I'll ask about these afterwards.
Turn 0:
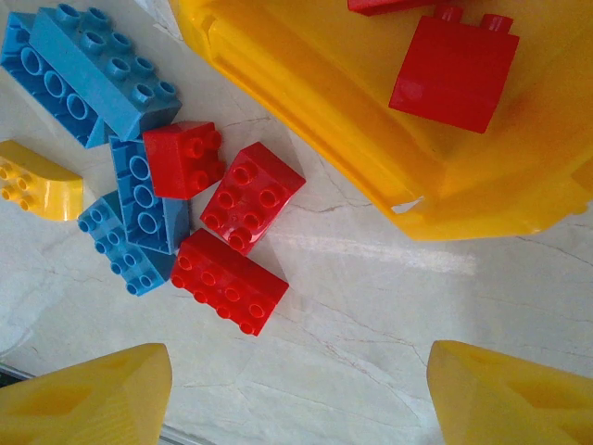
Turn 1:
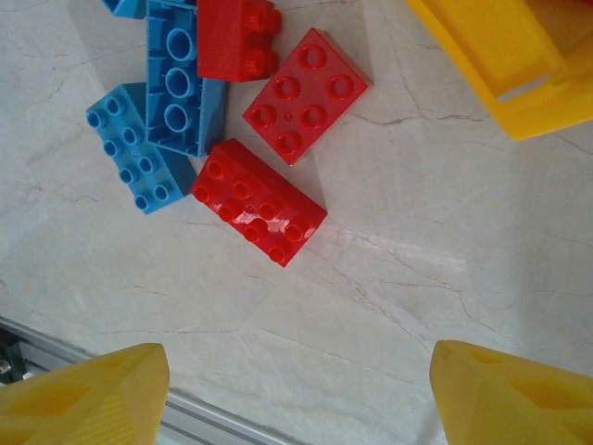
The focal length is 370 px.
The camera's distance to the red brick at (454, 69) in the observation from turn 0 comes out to 114 millimeters.
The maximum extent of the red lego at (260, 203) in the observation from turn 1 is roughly 61 millimeters.
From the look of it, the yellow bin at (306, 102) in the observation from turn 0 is 122 millimeters from the camera.
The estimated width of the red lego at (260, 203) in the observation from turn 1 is 35 millimeters.
